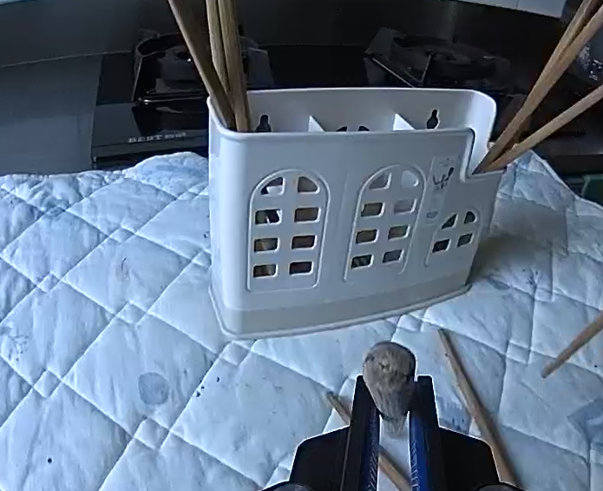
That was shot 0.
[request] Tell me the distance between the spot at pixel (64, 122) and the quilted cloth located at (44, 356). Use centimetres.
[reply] 43.9
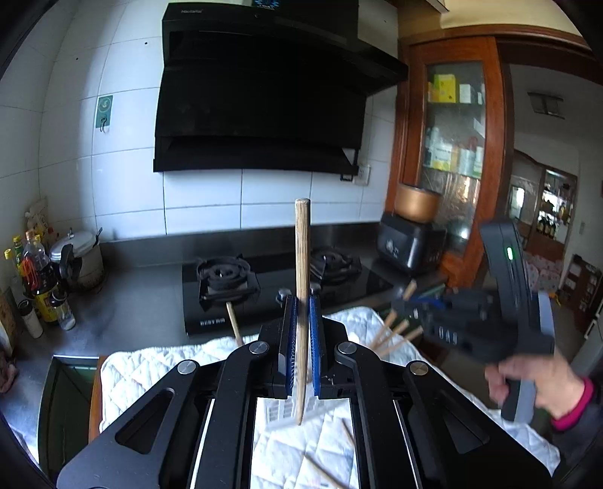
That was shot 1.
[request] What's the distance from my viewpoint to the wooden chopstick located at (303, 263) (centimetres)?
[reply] 11.5
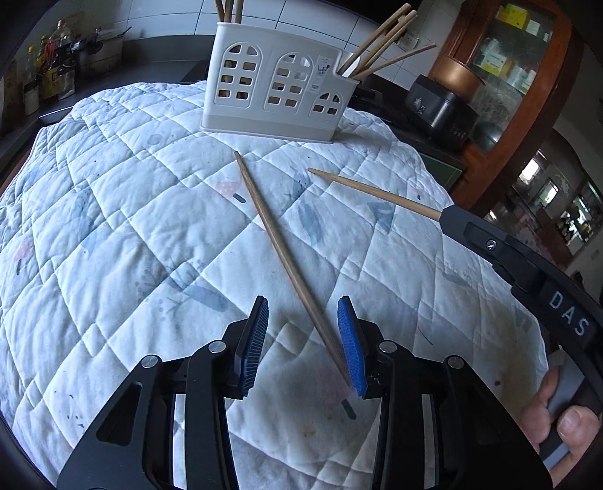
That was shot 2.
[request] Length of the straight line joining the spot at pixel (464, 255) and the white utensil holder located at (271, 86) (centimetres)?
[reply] 32.6
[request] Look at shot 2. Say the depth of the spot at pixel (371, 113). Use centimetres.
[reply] 67.1
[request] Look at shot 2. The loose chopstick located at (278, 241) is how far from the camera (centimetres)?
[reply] 17.1
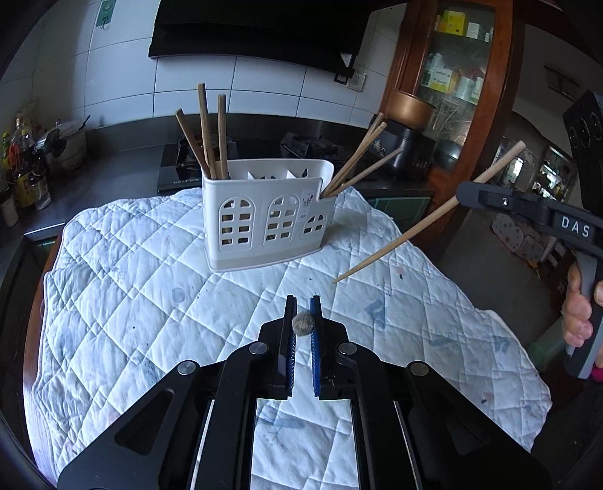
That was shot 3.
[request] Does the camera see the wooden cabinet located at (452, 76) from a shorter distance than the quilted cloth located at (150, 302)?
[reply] no
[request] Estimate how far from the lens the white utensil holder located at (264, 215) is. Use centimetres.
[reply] 28.9
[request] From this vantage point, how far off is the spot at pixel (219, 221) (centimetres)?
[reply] 26.9
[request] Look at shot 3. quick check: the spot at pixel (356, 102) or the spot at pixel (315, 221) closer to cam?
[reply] spot at pixel (315, 221)
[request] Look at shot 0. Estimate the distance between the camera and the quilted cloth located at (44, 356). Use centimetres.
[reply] 31.4
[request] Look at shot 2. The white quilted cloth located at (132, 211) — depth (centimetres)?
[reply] 14.7
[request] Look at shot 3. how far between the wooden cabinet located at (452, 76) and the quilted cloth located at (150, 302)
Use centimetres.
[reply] 142.3
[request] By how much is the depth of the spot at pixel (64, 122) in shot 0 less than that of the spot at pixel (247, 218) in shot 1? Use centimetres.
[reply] 33.3
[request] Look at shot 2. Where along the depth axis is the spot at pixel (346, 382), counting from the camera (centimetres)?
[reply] 12.1
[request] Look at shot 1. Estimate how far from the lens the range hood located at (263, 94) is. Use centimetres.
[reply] 72.9
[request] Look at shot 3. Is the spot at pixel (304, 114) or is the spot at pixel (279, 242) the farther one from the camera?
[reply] spot at pixel (304, 114)
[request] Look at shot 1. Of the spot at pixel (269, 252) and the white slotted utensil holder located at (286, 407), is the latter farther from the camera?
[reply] no
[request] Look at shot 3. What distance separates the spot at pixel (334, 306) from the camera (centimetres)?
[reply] 31.5
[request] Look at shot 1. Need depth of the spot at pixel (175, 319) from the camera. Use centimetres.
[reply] 56.0
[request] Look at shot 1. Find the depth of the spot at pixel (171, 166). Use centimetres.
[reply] 70.4
